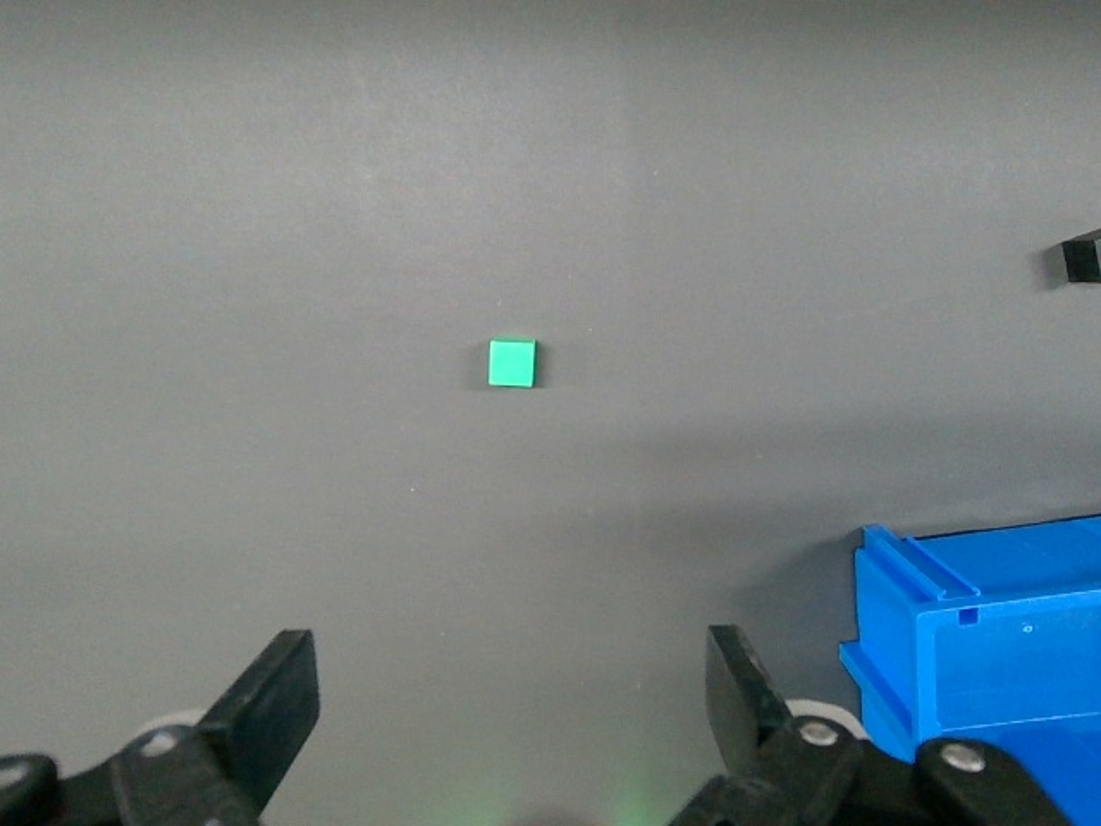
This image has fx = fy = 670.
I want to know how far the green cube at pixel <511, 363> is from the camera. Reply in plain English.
The distance between the camera and the green cube at pixel <511, 363> comes out to 53.8 cm.

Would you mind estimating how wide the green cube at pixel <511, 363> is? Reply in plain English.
Measured across, the green cube at pixel <511, 363> comes to 3.9 cm.

